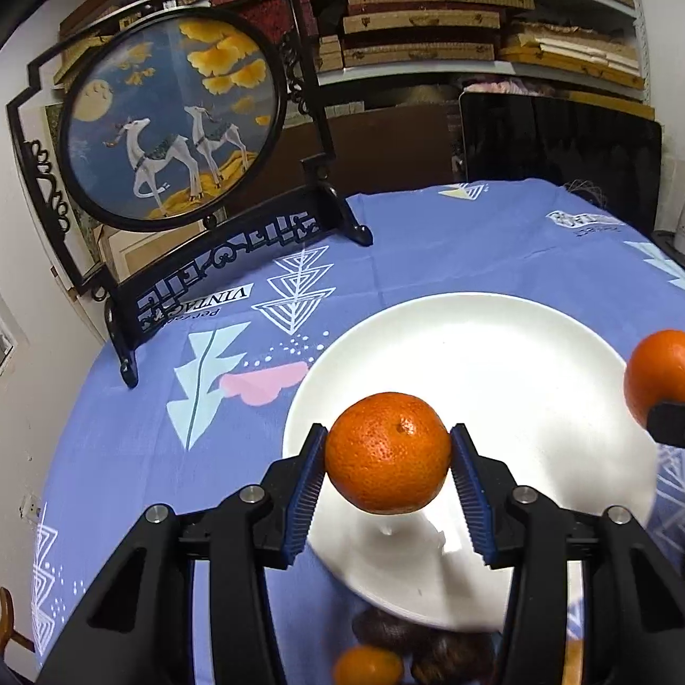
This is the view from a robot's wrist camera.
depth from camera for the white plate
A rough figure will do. approximately 0.24 metres
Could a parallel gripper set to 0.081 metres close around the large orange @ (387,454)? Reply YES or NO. YES
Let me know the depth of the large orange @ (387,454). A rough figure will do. approximately 0.10 metres
